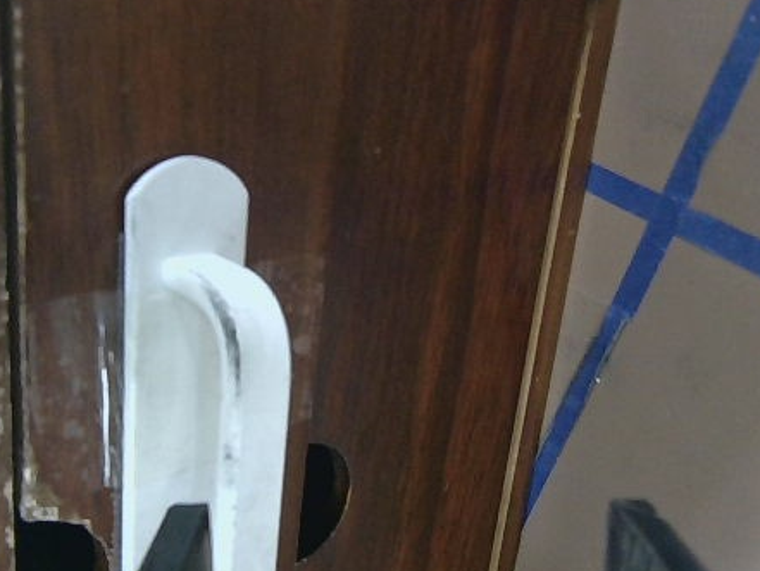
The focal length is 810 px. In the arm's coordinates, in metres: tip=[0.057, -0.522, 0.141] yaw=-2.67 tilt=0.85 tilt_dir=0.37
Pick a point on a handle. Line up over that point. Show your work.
Handle: pixel (230, 426)
Where the gripper would land: (732, 411)
Gap right in the image ≈ -0.026 m
Gap up in the image ≈ 0.019 m
Image right, in the arm's axes = (cos(yaw), sin(yaw)) = (cos(-2.67), sin(-2.67)) = (-0.891, -0.454)
Image up, in the arm's axes = (-sin(yaw), cos(yaw)) = (0.454, -0.891)
Move = gap right × image right + gap up × image up = -0.026 × (-0.891, -0.454) + 0.019 × (0.454, -0.891) = (0.032, -0.005) m
Target = tip + move = (0.057, -0.522) + (0.032, -0.005) = (0.089, -0.527) m
Distance to move = √(0.032² + (-0.005)²) = 0.032 m
Already lined up (within 0.02 m)? 0.032 ≥ 0.02, so no
